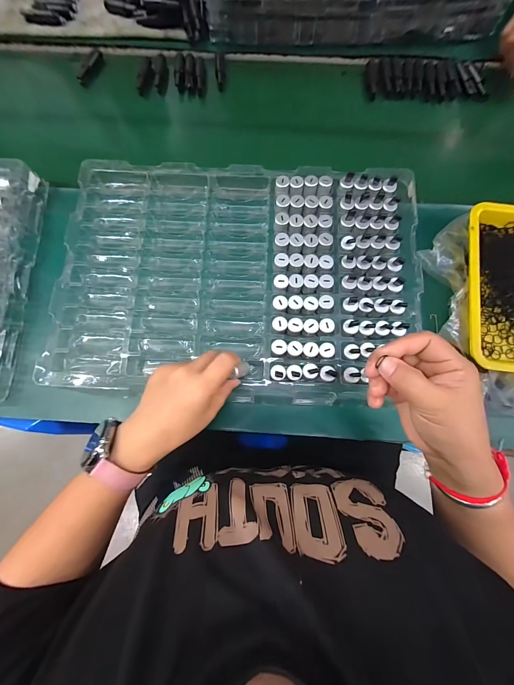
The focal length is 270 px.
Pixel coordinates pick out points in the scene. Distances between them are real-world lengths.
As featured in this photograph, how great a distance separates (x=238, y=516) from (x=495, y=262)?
1.399ft

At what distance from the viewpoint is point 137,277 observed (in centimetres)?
37.5

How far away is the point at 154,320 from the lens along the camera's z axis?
14.55 inches

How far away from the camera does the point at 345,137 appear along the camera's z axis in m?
0.55

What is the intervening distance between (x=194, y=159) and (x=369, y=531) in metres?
0.64

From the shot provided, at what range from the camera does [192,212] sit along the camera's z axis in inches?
15.46

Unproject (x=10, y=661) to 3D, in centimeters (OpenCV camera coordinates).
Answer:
(-15.2, 19.7, 16.5)

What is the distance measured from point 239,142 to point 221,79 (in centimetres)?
10.1

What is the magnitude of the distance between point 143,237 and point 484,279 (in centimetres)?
47.2

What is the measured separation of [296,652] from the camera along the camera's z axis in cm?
14.5

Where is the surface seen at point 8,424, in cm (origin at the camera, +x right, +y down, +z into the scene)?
(-55.9, 18.5, 60.5)

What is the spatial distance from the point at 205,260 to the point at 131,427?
23.9cm

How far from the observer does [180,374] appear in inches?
10.25

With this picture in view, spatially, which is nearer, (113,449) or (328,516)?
(328,516)

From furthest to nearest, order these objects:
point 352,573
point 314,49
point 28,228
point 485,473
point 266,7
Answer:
point 314,49, point 266,7, point 28,228, point 485,473, point 352,573

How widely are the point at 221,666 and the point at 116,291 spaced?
37.5 centimetres

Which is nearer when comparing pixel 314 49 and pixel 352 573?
pixel 352 573

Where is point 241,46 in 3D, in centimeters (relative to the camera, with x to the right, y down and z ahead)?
(-2.7, -52.1, 47.3)

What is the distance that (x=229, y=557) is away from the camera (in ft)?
0.62

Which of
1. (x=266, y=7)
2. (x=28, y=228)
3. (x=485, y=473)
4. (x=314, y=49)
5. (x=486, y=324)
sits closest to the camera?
(x=485, y=473)

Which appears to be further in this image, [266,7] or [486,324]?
[266,7]

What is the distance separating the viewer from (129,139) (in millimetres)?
521

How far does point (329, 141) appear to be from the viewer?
56.5 centimetres
